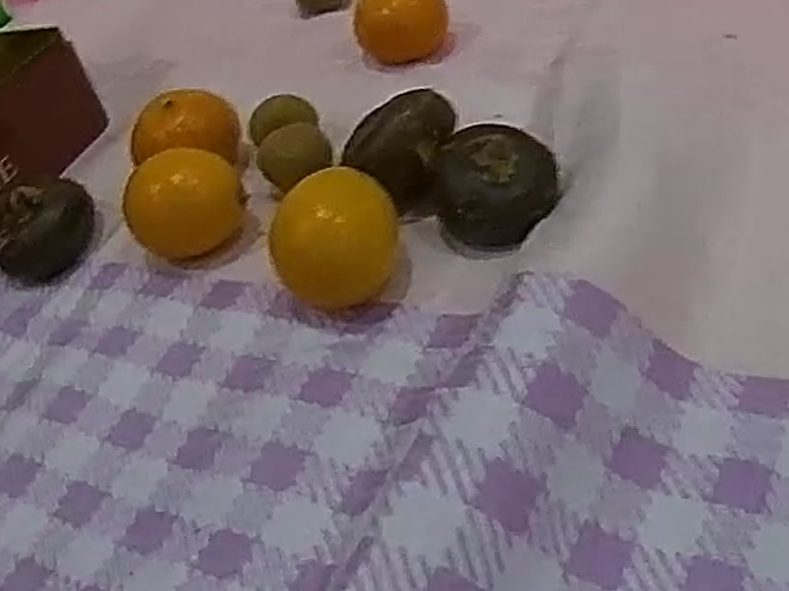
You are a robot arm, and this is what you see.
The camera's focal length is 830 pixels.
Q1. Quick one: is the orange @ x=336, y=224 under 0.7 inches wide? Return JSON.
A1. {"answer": false}

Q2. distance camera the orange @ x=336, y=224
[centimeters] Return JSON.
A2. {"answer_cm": 22.7}

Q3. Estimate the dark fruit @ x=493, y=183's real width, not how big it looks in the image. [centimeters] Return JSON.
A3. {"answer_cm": 3.9}

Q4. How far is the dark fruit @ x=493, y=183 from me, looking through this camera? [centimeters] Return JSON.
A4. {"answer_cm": 23.8}

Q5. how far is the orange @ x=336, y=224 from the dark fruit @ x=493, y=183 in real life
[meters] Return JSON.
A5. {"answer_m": 0.049}

